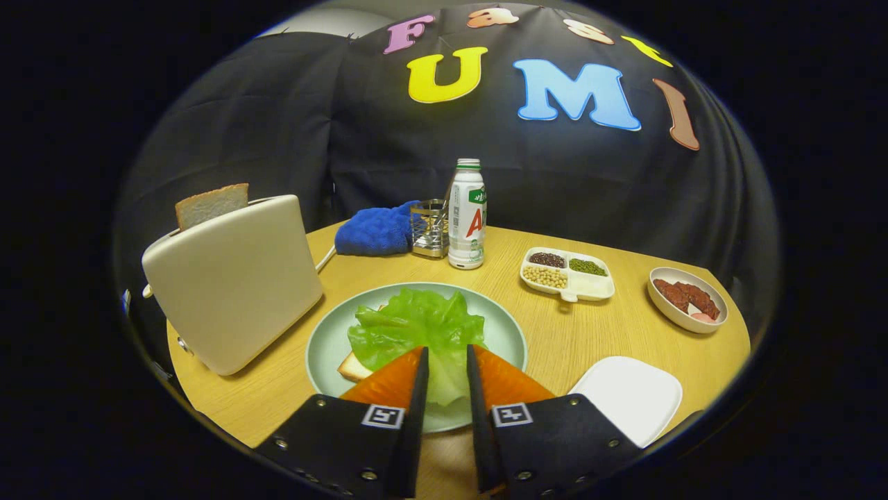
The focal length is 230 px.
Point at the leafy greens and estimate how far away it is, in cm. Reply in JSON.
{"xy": [413, 323], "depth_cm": 17.9}
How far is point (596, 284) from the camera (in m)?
0.31
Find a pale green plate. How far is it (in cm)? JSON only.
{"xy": [326, 339], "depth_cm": 18.9}
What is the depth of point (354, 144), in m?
0.81
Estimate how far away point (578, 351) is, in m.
0.20
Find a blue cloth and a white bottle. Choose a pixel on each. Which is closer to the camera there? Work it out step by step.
Blue cloth: at (375, 230), depth ≈ 42.8 cm
White bottle: at (467, 215), depth ≈ 35.8 cm
Compare the depths: 35.8 < 42.8
Answer: white bottle
